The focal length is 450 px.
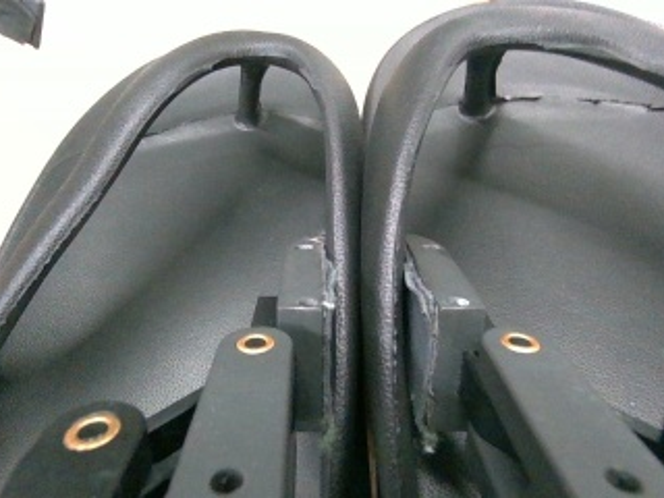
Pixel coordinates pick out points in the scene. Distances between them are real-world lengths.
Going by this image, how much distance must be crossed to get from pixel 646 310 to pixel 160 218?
6.02 inches

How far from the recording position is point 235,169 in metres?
0.175

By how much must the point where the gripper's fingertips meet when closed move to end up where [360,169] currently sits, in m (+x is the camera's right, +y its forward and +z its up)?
(0.000, 0.006, 0.027)

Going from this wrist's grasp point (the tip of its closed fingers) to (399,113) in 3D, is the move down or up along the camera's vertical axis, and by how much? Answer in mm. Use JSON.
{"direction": "up", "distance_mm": 37}

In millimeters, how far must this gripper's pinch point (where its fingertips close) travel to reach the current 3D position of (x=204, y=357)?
54

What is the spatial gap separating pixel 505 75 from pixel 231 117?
4.45 inches

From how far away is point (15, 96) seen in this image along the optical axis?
26.6 centimetres

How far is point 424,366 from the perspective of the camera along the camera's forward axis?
79 mm

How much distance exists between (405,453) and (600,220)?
0.106 m

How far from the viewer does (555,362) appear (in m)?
0.067

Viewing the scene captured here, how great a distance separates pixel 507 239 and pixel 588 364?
0.159 feet

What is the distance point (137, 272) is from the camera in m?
0.155

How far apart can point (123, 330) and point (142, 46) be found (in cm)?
19.8

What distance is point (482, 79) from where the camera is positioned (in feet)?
0.564

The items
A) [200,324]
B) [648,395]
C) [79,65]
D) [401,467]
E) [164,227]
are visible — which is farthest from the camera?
[79,65]

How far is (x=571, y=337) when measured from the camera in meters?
0.110

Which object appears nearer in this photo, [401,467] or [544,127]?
[401,467]

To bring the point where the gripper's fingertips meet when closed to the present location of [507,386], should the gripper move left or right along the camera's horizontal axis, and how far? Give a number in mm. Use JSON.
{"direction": "right", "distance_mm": 17}

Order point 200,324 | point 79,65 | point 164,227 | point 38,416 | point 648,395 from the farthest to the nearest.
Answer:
point 79,65 → point 164,227 → point 200,324 → point 38,416 → point 648,395

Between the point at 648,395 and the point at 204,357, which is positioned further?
the point at 204,357

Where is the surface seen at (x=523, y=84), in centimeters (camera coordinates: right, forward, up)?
(7.7, 18.1, 6.6)

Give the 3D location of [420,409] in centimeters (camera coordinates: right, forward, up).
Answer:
(1.6, 8.1, -2.9)

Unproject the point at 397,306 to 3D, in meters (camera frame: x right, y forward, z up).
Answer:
(0.013, 0.087, -0.011)

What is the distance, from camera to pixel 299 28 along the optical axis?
0.246 metres

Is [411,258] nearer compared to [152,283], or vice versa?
[411,258]

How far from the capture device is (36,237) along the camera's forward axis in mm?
111
